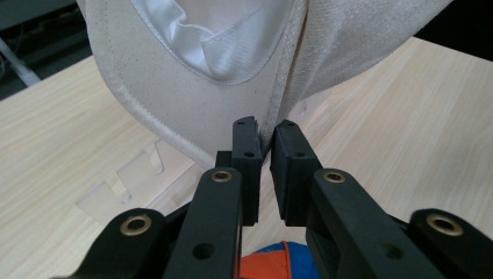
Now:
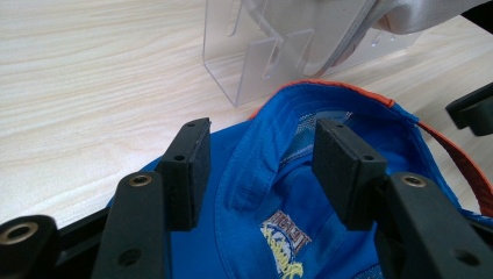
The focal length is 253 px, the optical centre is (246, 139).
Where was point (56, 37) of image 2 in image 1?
out of view
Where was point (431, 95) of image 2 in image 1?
[362, 153]
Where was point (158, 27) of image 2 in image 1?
[61, 200]
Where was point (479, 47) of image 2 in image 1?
[399, 58]
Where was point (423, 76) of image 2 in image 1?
[349, 129]
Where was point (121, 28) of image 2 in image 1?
[20, 223]
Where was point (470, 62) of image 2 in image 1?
[393, 84]
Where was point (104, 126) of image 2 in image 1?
out of view
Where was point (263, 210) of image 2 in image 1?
out of view
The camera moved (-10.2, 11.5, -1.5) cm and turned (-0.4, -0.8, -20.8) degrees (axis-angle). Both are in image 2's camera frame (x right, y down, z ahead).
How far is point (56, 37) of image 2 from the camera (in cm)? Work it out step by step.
In image 1: out of view, so can't triangulate
Depth by eye: about 24.0 cm
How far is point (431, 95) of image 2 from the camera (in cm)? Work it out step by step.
In image 1: (362, 153)
Lens distortion: small
With the camera's turn undone = (362, 153) rotated by (0.4, 0.8, 20.8) degrees = (354, 192)
Parallax in y = 192 - 95 = 97 px
Pixels from centre = 192 - 139 = 53 px
Depth = (focal length * move down - pixels from centre * move ahead) / parallax = (253 * 11.5 - 53 * (-1.5)) / 97 = (2909.5 - (-79.5)) / 97 = 2989 / 97 = 30.8 cm
